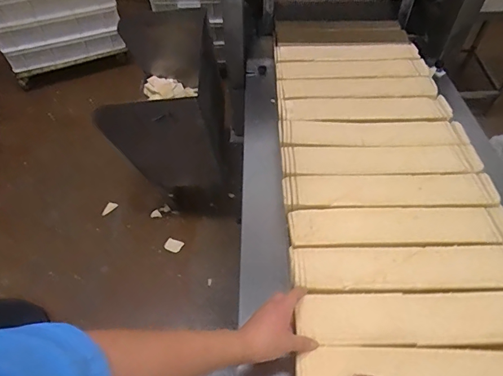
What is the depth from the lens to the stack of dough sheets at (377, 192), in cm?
74.0
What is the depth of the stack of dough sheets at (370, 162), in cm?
79.3
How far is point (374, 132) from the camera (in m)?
0.841
